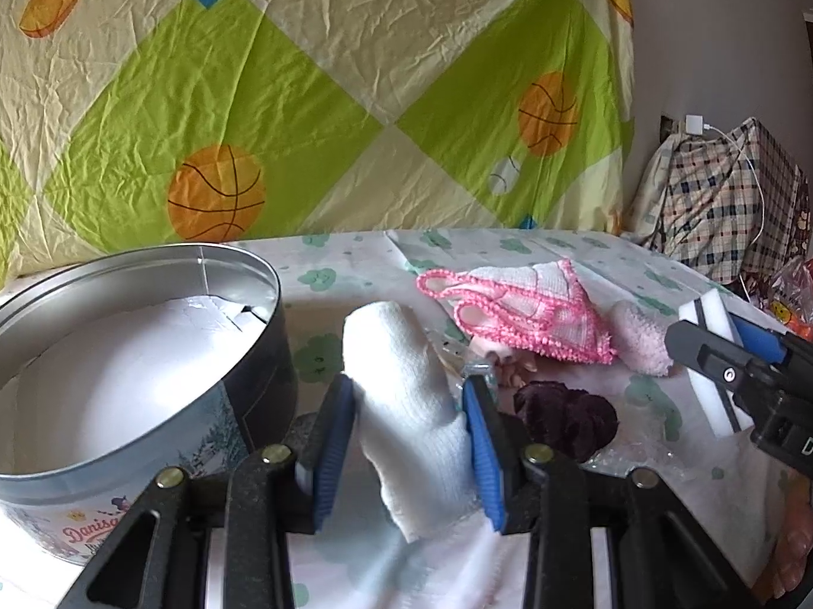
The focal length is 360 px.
**Question:** the white cloth located at (413, 432), width
a. 1.2 inches
b. 0.6 inches
**Answer:** a

**Question:** need distance the dark purple scrunchie located at (577, 422) to the patterned sheet located at (373, 595)
a. 4.7 inches
b. 9.2 inches
c. 2.4 inches
**Answer:** a

**Question:** Need the closer of the patterned sheet located at (373, 595) and the dark purple scrunchie to the camera.
a. the patterned sheet
b. the dark purple scrunchie
**Answer:** a

